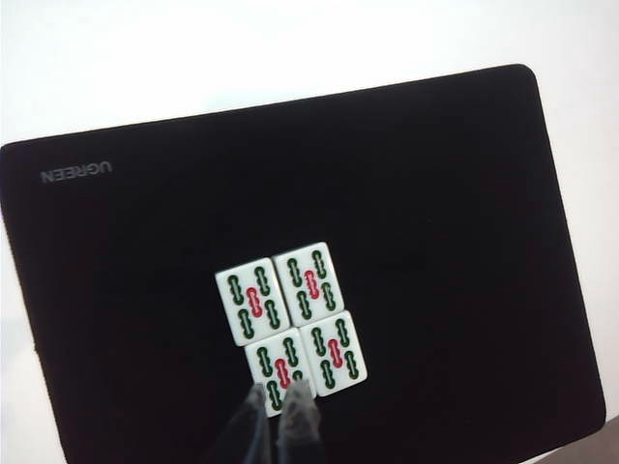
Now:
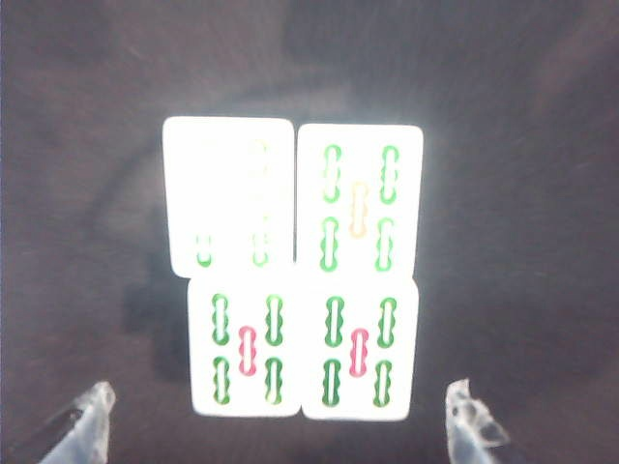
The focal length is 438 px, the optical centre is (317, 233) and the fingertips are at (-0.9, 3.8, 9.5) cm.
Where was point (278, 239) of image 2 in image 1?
[280, 310]
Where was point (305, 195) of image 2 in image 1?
[286, 286]
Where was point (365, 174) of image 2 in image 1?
[309, 267]
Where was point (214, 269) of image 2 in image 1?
[255, 336]
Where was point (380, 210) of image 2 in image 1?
[321, 281]
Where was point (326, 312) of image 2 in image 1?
[313, 338]
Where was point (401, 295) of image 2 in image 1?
[344, 316]
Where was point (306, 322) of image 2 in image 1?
[306, 346]
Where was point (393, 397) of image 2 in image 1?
[359, 370]
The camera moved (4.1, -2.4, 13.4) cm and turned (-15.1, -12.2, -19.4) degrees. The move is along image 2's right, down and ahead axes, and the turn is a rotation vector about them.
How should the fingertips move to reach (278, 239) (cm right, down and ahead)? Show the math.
Same point in image 1: (280, 310)
Lens distortion: small
Without the rotation = (280, 310) rotated by (15.1, 12.2, 19.4) degrees = (368, 195)
Parallax in x = 368 - 278 = 90 px
Pixels from centre = 368 - 317 = 51 px
Depth = (focal length × move right - pixels from centre × move ahead) / parallax = (438 × 4.1 - 51 × 13.4) / 90 = (1795.8 - 683.4) / 90 = 1112.4 / 90 = 12.4 cm
Right of the camera = (x - centre x) × depth / focal length = (278 - 317) × 12.4 / 438 = -1.1 cm
Down from the camera = (y - centre y) × depth / focal length = (239 - 233) × 12.4 / 438 = 0.2 cm
From the fingertips = (right, down, depth) - fingertips = (-1.1, 0.2, 12.4) - (-0.9, 3.8, 9.5) = (-0.2, -3.6, 2.9) cm
If I closed now, would that point be between the fingertips? no
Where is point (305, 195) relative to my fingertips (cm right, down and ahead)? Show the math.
Same point in image 1: (286, 286)
Lens distortion: small
Without the rotation = (286, 286) rotated by (15.1, 12.2, 19.4) degrees = (382, 174)
Parallax in x = 382 - 305 = 77 px
Pixels from centre = 382 - 317 = 65 px
Depth = (focal length × move right - pixels from centre × move ahead) / parallax = (438 × 4.1 - 65 × 13.4) / 77 = (1795.8 - 871) / 77 = 924.8 / 77 = 12.0 cm
Right of the camera = (x - centre x) × depth / focal length = (305 - 317) × 12.0 / 438 = -0.3 cm
Down from the camera = (y - centre y) × depth / focal length = (195 - 233) × 12.0 / 438 = -1.0 cm
From the fingertips = (right, down, depth) - fingertips = (-0.3, -1.0, 12.0) - (-0.9, 3.8, 9.5) = (0.6, -4.8, 2.5) cm
If I closed now, would that point be between the fingertips? no
